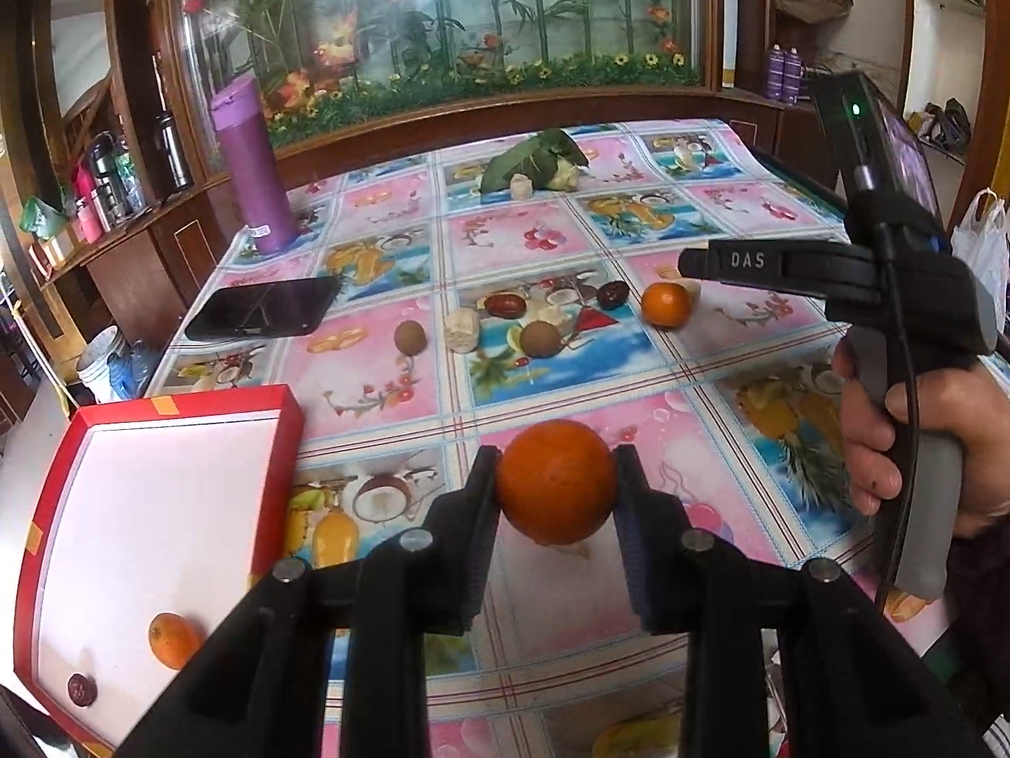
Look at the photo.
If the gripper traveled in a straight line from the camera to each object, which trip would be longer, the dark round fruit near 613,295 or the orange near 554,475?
The dark round fruit
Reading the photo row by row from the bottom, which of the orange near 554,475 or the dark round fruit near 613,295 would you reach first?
The orange
